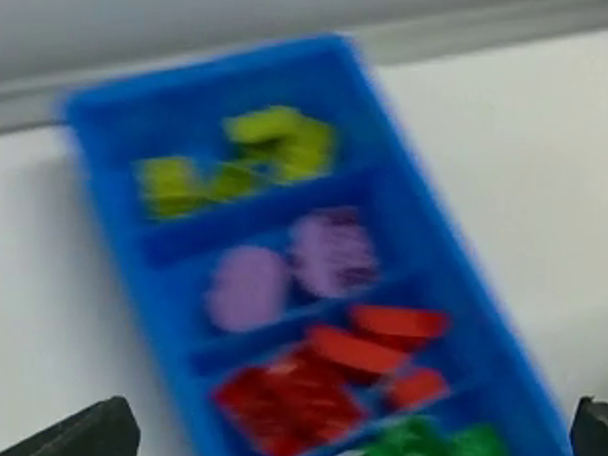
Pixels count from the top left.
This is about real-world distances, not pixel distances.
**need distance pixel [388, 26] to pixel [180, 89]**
~241 mm

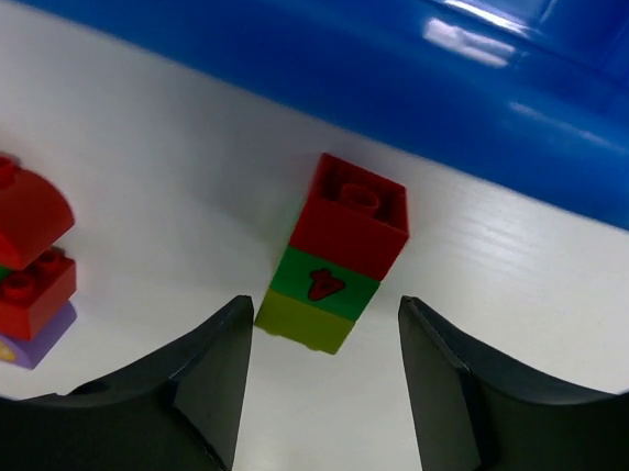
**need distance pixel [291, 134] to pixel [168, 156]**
~46 mm

